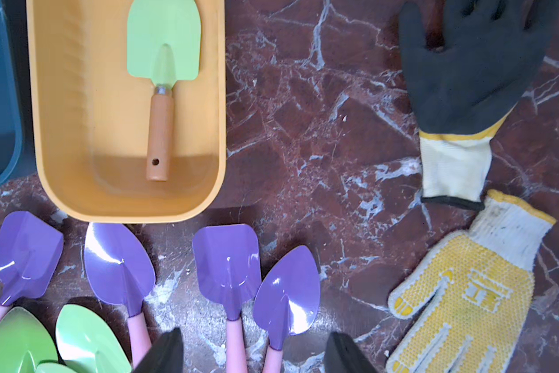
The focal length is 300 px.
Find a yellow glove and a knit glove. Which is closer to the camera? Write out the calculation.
Yellow glove: pixel (473, 273), depth: about 32.5 cm
Knit glove: pixel (467, 82), depth: about 29.3 cm
Comparison: 29.3 < 32.5
Closer to the camera: knit glove
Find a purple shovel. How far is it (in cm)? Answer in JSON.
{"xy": [290, 291], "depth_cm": 32.7}
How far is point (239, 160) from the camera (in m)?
0.326
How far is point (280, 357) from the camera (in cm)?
32.9
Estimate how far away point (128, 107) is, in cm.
31.8
